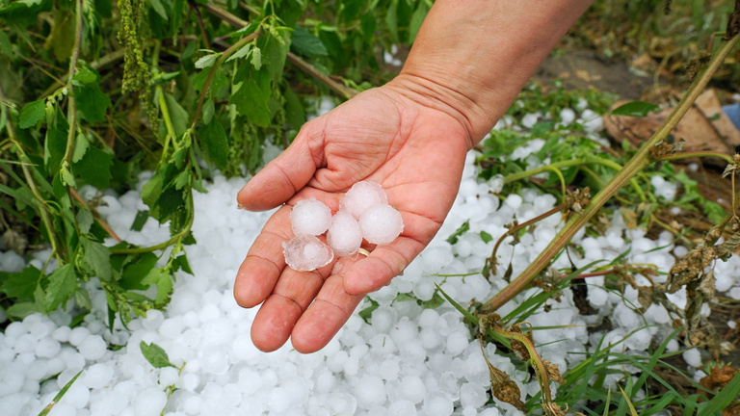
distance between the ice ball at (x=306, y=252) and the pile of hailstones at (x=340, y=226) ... 3.6 cm
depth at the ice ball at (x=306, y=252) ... 39.0 cm
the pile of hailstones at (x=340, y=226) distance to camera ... 41.7 cm
